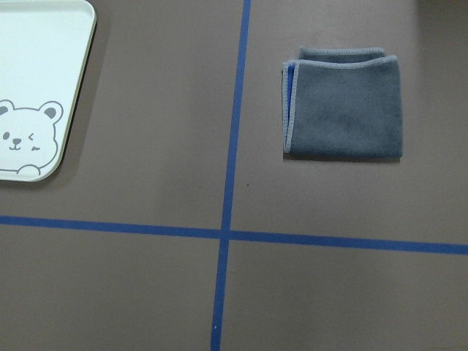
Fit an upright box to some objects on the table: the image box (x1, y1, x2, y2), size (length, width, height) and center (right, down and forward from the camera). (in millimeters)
gray folded cloth: [282, 48, 402, 159], [132, 127, 17], [121, -84, 384] mm

